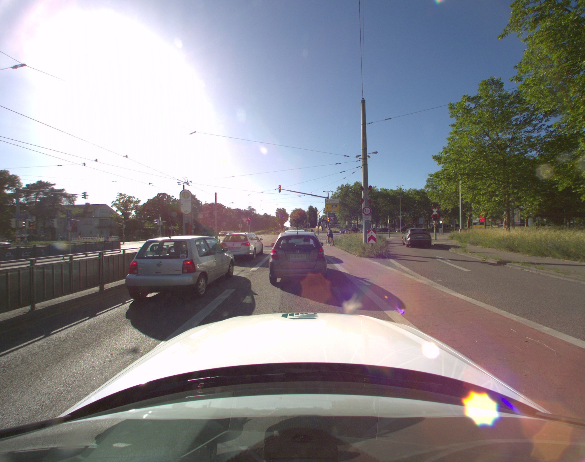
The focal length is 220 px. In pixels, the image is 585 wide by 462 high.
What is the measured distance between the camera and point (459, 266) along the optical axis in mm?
9116

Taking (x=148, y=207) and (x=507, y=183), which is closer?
(x=507, y=183)

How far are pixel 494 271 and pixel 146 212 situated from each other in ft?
241

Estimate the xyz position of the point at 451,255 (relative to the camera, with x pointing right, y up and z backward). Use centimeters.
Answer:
(877, -147, -1243)

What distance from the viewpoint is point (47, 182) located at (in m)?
67.2

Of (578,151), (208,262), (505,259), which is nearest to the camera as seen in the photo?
(208,262)

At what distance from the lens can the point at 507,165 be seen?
18442 mm

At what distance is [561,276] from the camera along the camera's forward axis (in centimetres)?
689

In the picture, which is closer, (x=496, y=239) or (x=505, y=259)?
(x=505, y=259)

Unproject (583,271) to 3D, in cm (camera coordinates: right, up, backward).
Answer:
(919, -131, -700)

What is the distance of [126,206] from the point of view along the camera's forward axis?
62.6 m

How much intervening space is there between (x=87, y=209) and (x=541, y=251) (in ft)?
355

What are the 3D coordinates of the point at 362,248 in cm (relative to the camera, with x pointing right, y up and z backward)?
(394, -109, -1319)

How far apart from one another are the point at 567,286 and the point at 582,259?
490 centimetres

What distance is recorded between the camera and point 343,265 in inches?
371

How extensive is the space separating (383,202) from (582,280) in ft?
254

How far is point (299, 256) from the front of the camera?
6.11 metres

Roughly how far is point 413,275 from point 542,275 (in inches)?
161

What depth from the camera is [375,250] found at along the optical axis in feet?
40.6

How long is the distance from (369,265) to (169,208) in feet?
226

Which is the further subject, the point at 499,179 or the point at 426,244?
the point at 499,179

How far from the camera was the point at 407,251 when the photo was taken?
14.9 metres

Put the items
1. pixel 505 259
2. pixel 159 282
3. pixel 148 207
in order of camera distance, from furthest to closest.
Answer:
pixel 148 207 → pixel 505 259 → pixel 159 282
